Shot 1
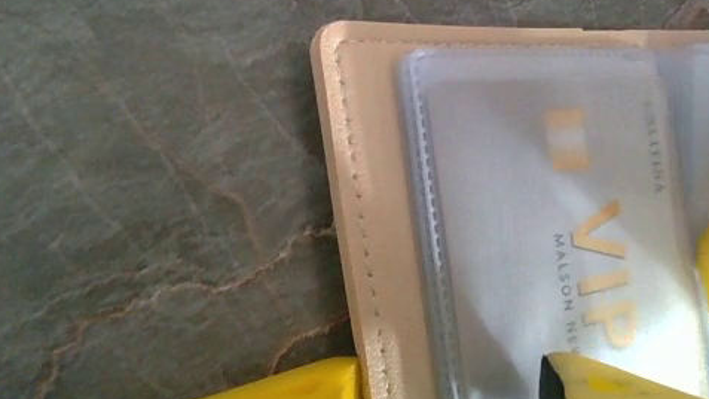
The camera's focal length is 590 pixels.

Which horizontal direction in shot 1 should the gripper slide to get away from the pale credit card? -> left
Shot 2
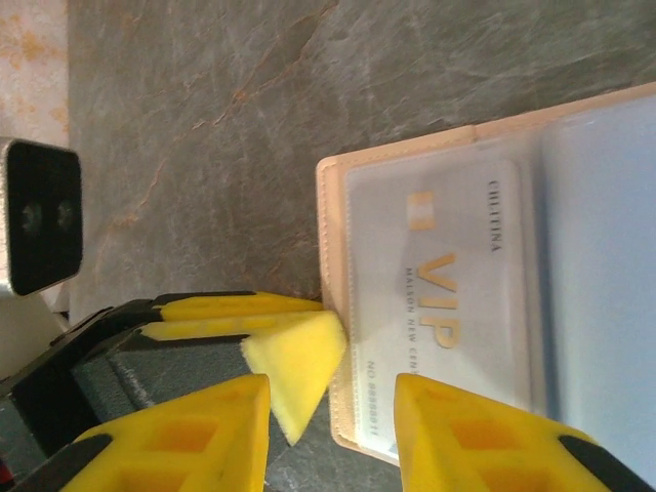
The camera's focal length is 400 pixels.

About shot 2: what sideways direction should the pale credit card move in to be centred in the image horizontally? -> left
